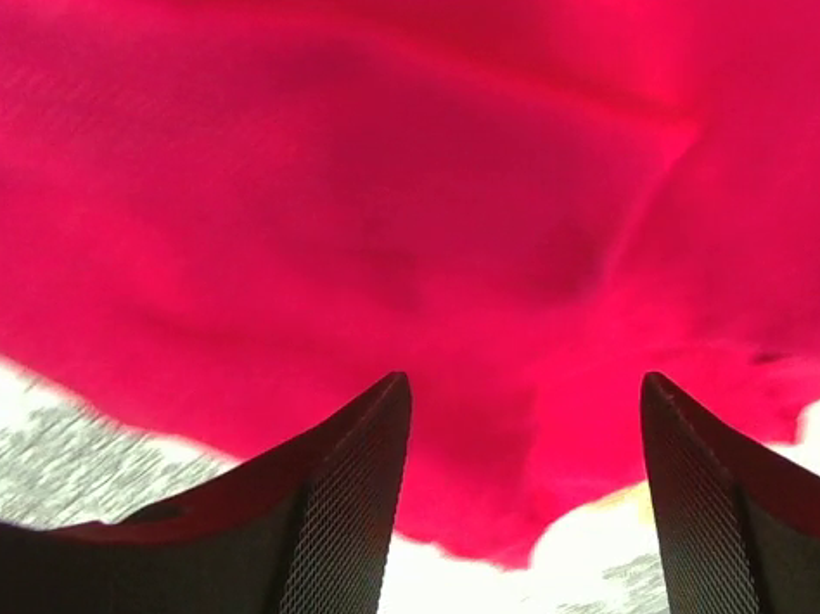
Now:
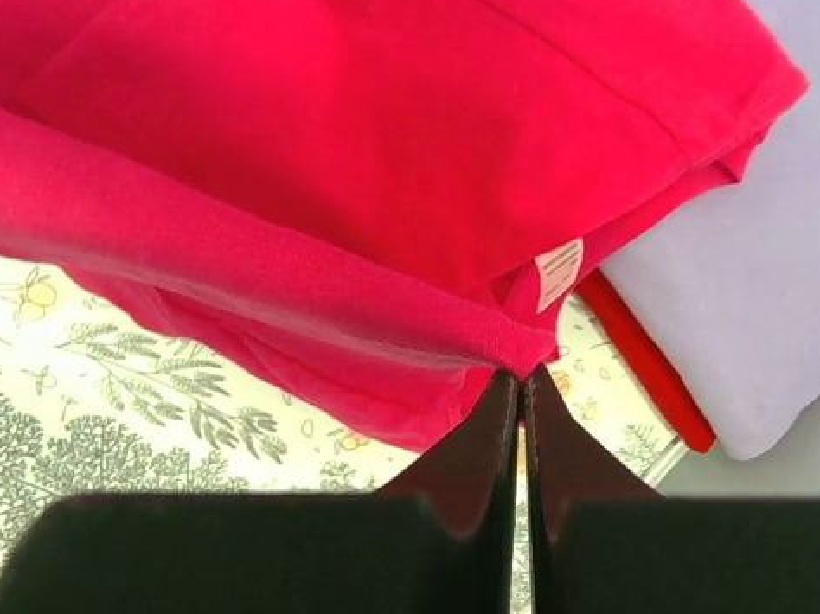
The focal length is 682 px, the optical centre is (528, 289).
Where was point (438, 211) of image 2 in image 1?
[741, 234]
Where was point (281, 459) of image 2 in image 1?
hidden
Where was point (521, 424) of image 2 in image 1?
on the gripper
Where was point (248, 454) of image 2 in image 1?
hidden
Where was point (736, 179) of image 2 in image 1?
out of view
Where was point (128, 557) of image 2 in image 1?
on the gripper
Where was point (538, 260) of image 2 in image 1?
out of view
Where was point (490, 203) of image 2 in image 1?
out of view
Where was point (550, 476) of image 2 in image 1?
on the gripper
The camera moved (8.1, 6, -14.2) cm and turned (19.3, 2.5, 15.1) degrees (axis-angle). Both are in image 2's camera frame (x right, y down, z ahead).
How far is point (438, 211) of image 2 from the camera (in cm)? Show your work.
Match in image 1: (741, 234)
Lens distortion: small
Corrected for the turn = (741, 234) rotated by (-19.3, -2.5, -15.1) degrees = (721, 413)
Parallax in x = 721 - 438 = 283 px
Pixels from centre = 721 - 528 = 193 px
Depth = (focal length * move right - pixels from centre * move ahead) / parallax = (682 * 8.1 - 193 * (-14.2)) / 283 = (5524.2 - (-2740.6)) / 283 = 8264.8 / 283 = 29.2 cm
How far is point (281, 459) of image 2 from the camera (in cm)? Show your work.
Match in image 1: hidden, so can't triangulate
Depth: about 32.1 cm
